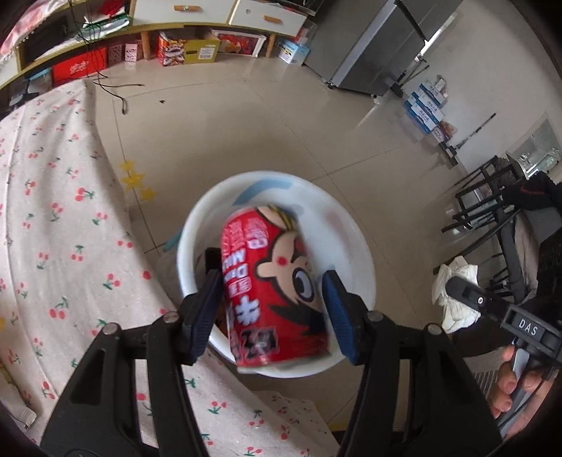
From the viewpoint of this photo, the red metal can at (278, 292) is 3.4 in away.
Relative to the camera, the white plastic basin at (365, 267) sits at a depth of 8.2 in.
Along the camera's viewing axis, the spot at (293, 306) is 3.4 in out.
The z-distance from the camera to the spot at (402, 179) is 39.6 in.
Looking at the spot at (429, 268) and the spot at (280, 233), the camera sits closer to the spot at (280, 233).
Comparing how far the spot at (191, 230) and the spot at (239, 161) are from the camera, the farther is the spot at (239, 161).
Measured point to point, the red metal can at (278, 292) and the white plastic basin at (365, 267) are 6.2 in apart.
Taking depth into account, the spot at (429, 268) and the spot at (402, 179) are 19.7 in apart.
